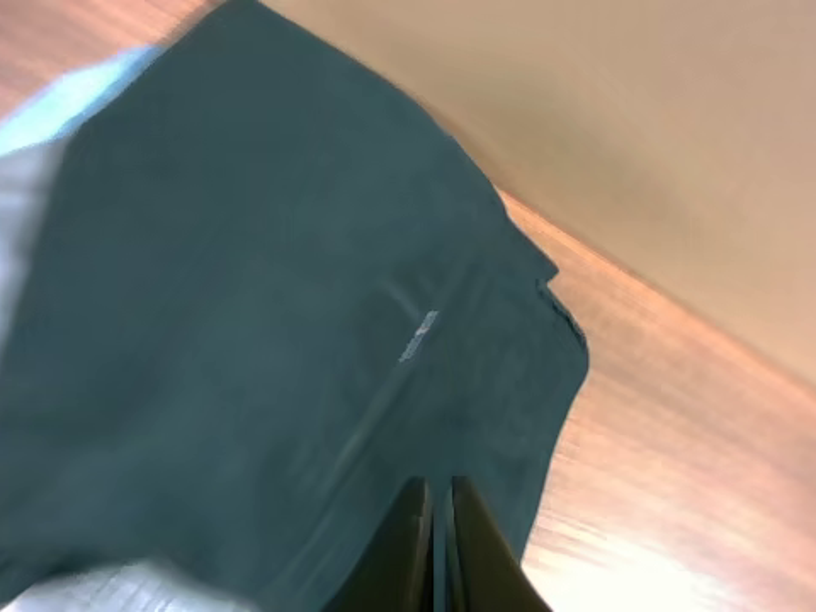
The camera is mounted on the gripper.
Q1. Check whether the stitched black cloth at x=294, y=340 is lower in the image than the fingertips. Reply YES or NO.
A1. NO

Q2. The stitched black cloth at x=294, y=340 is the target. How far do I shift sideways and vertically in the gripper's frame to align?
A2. 6.1 centimetres to the left; 4.1 centimetres down

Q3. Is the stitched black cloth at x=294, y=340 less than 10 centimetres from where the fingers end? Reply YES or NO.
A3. NO

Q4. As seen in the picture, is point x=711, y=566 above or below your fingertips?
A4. below

